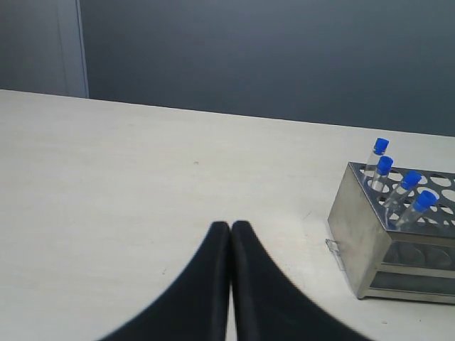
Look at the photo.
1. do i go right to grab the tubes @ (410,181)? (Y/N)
Y
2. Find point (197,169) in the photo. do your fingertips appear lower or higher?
lower
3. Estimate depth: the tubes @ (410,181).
35.1 centimetres
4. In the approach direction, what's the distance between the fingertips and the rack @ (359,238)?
20.7 centimetres
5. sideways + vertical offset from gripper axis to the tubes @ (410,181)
18.1 centimetres right, 7.6 centimetres down
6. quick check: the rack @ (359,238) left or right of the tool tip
right
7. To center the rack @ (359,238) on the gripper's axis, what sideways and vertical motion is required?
13.5 centimetres right, 13.5 centimetres down
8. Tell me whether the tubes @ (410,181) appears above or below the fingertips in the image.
above
